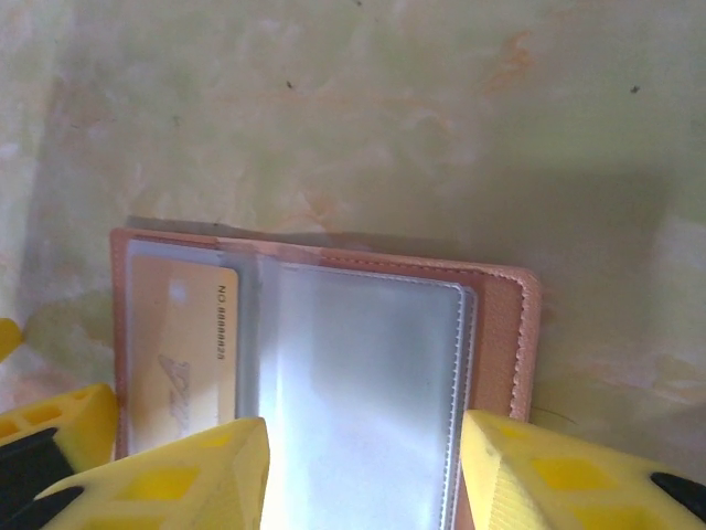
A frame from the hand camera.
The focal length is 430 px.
Tell me the distance from the viewpoint to the gold card @ column 182, row 353.
A. 0.153m B. 0.217m
Answer: A
How far does the camera sit from point column 243, row 325?
A. 0.068m B. 0.567m C. 0.280m D. 0.138m
Answer: D
I'm trying to figure out if point column 629, row 468 or point column 610, row 149 is closer to the camera. Which?
A. point column 629, row 468 B. point column 610, row 149
Answer: A
which is deeper point column 350, row 258 or point column 622, row 232
A. point column 622, row 232 B. point column 350, row 258
Answer: B
How far is point column 135, row 308 from where the picture was taken?
A. 0.040m B. 0.165m C. 0.081m
Answer: B
